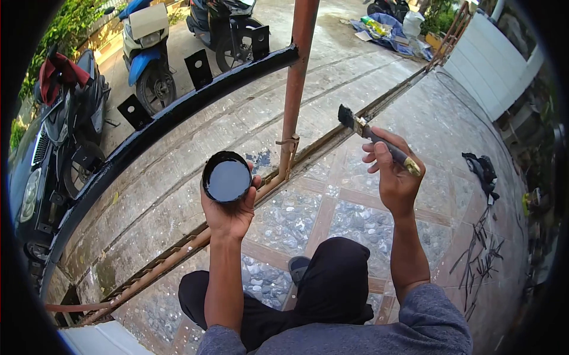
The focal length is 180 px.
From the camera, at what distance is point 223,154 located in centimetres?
30.1

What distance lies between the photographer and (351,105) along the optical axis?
1.209m

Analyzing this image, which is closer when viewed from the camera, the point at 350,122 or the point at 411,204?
the point at 411,204

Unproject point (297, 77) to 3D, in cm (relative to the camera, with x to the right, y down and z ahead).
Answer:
(2.1, -20.8, 36.3)

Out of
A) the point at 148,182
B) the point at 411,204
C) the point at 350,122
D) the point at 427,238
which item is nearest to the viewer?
the point at 411,204

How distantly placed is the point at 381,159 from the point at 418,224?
0.783m

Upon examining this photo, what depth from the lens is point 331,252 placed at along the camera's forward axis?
0.319 metres

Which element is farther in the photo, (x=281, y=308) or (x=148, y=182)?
(x=148, y=182)

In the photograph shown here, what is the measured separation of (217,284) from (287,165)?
58.3 cm

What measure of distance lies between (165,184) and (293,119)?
91.5 cm

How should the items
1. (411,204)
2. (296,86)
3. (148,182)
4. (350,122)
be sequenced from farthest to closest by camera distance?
(148,182) > (296,86) > (350,122) > (411,204)

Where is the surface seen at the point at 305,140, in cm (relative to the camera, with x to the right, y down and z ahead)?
(10.1, -18.2, 105.3)

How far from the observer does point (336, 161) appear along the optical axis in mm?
964

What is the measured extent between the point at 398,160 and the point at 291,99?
1.012ft

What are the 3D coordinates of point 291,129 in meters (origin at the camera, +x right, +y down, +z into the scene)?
(0.011, -0.127, 0.551)

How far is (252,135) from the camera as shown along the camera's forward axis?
1.092 m

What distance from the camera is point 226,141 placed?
1.071 m

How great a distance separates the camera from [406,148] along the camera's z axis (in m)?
0.203

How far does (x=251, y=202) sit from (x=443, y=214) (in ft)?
3.383

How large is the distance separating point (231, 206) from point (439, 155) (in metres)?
1.302

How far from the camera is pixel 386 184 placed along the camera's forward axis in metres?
0.219

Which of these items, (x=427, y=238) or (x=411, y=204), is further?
(x=427, y=238)

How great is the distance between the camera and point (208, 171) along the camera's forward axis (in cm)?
29.8
